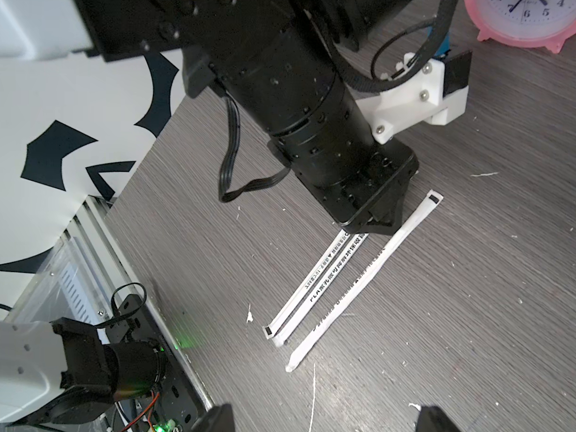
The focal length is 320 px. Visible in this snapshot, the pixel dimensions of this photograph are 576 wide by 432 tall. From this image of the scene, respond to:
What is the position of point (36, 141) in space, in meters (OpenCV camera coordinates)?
(-0.358, -0.097, 0.519)

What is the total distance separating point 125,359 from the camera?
15.17 inches

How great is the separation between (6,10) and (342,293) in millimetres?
290

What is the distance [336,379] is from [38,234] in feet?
1.845

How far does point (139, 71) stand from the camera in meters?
0.546

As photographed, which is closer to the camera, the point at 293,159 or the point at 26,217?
the point at 293,159

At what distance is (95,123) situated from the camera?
0.551 meters

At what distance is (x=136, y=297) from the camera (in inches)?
18.71

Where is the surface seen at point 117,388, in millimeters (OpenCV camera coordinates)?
(-186, 180, 369)

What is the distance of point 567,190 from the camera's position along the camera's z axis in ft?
0.798

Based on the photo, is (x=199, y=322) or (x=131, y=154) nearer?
(x=199, y=322)

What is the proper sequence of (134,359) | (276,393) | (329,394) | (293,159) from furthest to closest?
(134,359), (276,393), (329,394), (293,159)

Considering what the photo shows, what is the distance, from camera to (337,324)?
1.053ft

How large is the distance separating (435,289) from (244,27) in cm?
25.0

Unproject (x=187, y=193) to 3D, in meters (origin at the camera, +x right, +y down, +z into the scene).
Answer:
(-0.142, -0.029, 0.486)

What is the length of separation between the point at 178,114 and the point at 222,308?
11.90 inches

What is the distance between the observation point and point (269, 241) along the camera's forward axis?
391mm

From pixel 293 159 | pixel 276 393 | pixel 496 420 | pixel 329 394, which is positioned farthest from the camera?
pixel 276 393

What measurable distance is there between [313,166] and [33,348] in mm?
300

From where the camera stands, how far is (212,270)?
0.426 meters

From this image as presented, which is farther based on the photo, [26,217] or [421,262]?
[26,217]

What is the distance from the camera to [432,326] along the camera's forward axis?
273mm

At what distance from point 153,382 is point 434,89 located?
0.431 m
